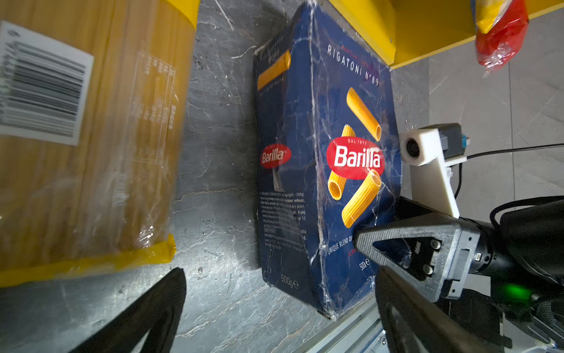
The lateral offset of the red-ended bag located at [498, 44] from the gripper fingertips is 26 centimetres right.
The forward distance from the fingertips along the approach axis to the red-ended bag located at [498, 44] is 21 centimetres.
In my own camera frame, to point at the red-ended bag located at [498, 44] I have to go up.
